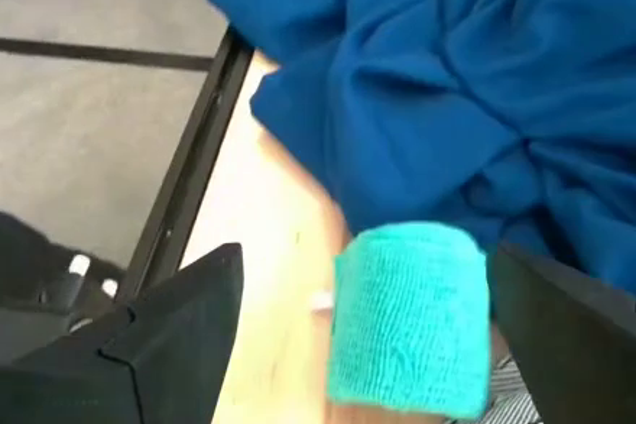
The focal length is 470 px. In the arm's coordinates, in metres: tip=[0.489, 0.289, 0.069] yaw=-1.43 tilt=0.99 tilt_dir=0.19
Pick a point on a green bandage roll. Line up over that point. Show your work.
Green bandage roll: at (411, 314)
Where the gripper would land: (379, 320)
Gap right in the image: about 0.009 m
Gap up in the image: about 0.002 m
Image right, in the arm's axes = (cos(yaw), sin(yaw)) = (cos(-1.43), sin(-1.43)) = (0.140, -0.990)
Image up, in the arm's axes = (-sin(yaw), cos(yaw)) = (0.990, 0.140)
Move = gap right * image right + gap up * image up = 0.009 * (0.140, -0.990) + 0.002 * (0.990, 0.140) = (0.003, -0.009) m
Goal = tip + move = (0.489, 0.289) + (0.003, -0.009) = (0.492, 0.280) m
Length of the move = sqrt(0.003^2 + (-0.009)^2) = 0.009 m
Lined up already (within 0.02 m)? 0.009 < 0.02, so yes
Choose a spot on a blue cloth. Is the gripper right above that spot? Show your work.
Blue cloth: at (552, 91)
Where the gripper would land: (379, 320)
Gap right in the image: about 0.078 m
Gap up in the image: about 0.098 m
Image right, in the arm's axes = (cos(yaw), sin(yaw)) = (cos(-1.43), sin(-1.43)) = (0.140, -0.990)
Image up, in the arm's axes = (-sin(yaw), cos(yaw)) = (0.990, 0.140)
Move = gap right * image right + gap up * image up = 0.078 * (0.140, -0.990) + 0.098 * (0.990, 0.140) = (0.108, -0.064) m
Goal = tip + move = (0.489, 0.289) + (0.108, -0.064) = (0.597, 0.225) m
Length of the move = sqrt(0.108^2 + (-0.064)^2) = 0.126 m
Lined up (within 0.02 m)? 0.126 >= 0.02, so no
